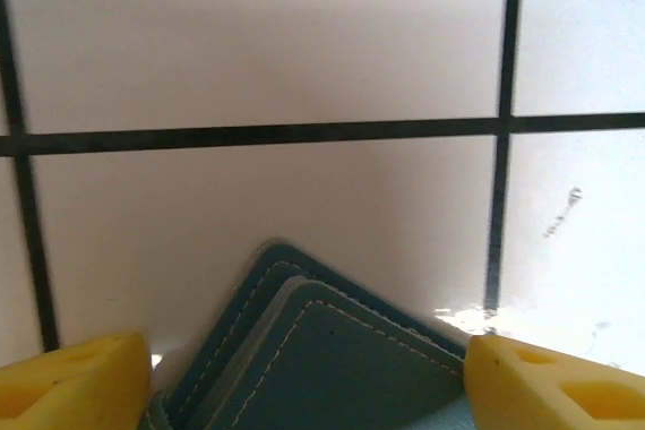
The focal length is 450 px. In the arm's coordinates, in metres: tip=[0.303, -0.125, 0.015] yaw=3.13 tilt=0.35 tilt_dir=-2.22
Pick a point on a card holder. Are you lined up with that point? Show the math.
Card holder: pixel (325, 371)
Spot straight below the gripper: (306, 355)
Gap right in the image: about 0.003 m
Gap up in the image: about -0.002 m
Image right, in the arm's axes = (cos(yaw), sin(yaw)) = (cos(3.13), sin(3.13)) = (-1.000, 0.012)
Image up, in the arm's axes = (-sin(yaw), cos(yaw)) = (-0.012, -1.000)
Move = gap right * image right + gap up * image up = 0.003 * (-1.000, 0.012) + (-0.002) * (-0.012, -1.000) = (-0.003, 0.002) m
Target = tip + move = (0.303, -0.125) + (-0.003, 0.002) = (0.300, -0.123) m
Distance to move = sqrt((-0.003)^2 + 0.002^2) = 0.004 m
Lined up (within 0.02 m)? 0.004 < 0.02, so yes
